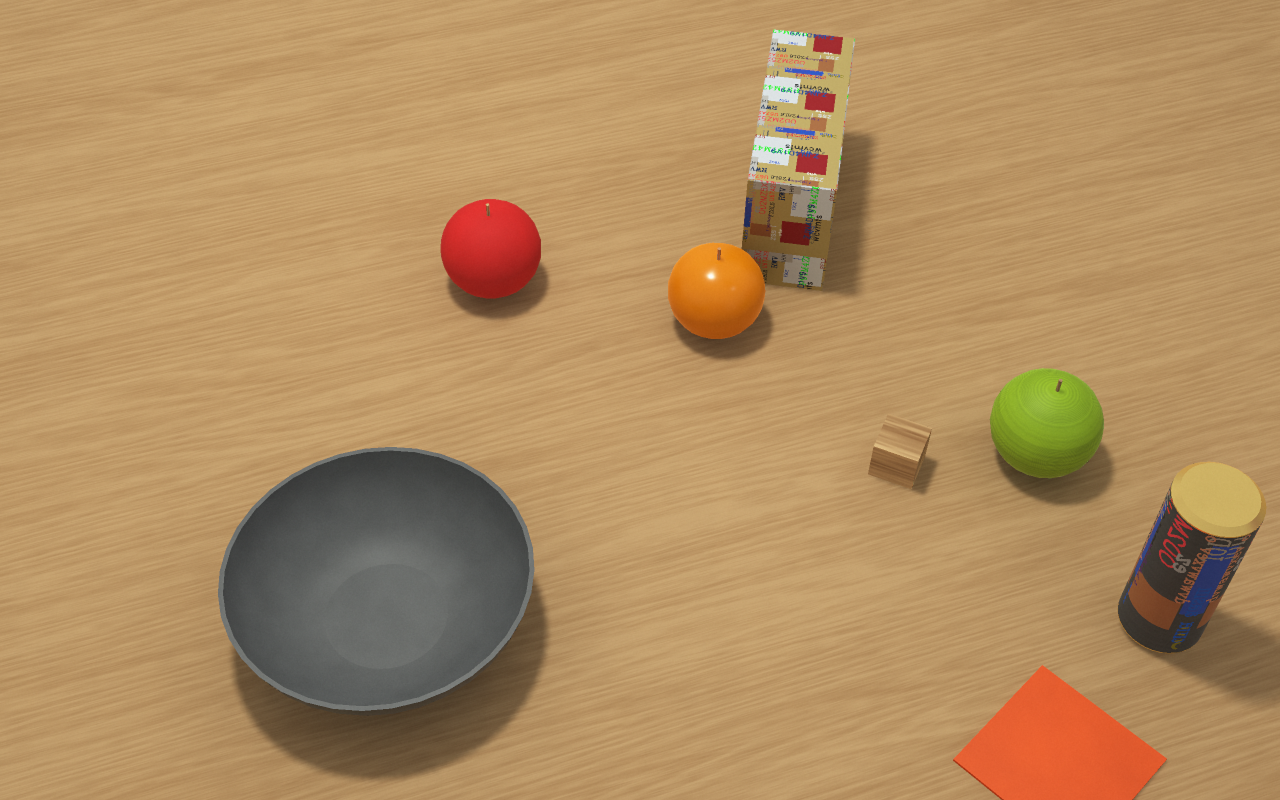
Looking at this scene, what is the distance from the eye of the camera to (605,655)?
3.251 feet

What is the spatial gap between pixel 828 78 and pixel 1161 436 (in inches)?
13.90

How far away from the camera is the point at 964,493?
1074mm

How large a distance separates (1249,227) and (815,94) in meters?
0.360

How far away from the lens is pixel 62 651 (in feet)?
3.240

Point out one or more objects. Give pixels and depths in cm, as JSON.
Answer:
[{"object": "block", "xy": [899, 451], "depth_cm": 105.7}, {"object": "tile", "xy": [1057, 748], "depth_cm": 95.2}]

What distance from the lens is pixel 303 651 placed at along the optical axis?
0.981m

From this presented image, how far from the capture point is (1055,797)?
932 mm

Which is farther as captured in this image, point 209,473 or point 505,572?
point 209,473

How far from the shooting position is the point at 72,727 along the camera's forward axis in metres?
0.955

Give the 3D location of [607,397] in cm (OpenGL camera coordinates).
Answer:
(-2.3, 0.2, -112.3)

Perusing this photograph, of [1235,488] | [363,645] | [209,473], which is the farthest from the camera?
[209,473]

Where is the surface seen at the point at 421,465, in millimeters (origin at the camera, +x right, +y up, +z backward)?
(-140, -42, -1027)

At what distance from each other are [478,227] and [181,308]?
0.755ft

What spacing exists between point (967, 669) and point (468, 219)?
18.25 inches

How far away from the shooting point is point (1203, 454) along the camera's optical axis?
109.8 cm

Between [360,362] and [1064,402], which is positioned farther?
[360,362]

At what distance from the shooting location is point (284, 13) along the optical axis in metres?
1.395
